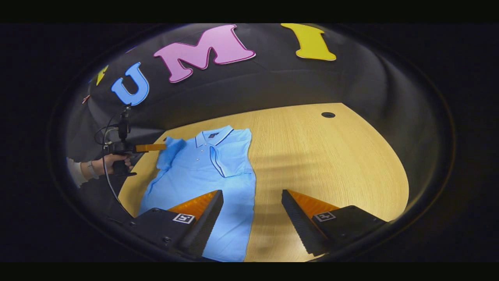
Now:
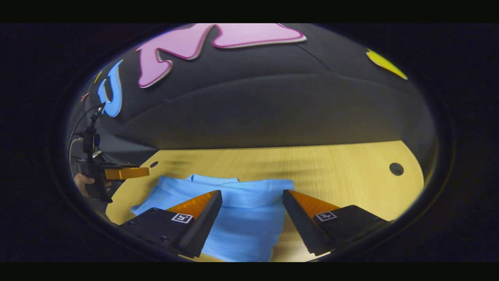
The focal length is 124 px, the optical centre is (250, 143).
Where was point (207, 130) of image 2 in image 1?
[208, 106]
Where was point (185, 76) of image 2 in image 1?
[197, 76]
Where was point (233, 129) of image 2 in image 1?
[224, 103]
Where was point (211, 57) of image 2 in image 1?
[212, 68]
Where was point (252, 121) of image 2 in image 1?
[234, 98]
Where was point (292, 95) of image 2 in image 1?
[251, 82]
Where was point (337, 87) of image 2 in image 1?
[274, 75]
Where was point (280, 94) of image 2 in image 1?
[246, 83]
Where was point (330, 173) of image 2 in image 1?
[281, 121]
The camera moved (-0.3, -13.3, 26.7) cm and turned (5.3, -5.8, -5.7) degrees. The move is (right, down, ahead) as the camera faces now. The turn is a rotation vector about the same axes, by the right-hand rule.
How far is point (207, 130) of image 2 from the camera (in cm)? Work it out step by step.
Match in image 1: (208, 106)
Lens distortion: too large to triangulate
Estimated depth ≈ 35.4 cm
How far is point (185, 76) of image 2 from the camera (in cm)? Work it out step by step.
Match in image 1: (197, 76)
Lens distortion: too large to triangulate
Estimated depth ≈ 21.5 cm
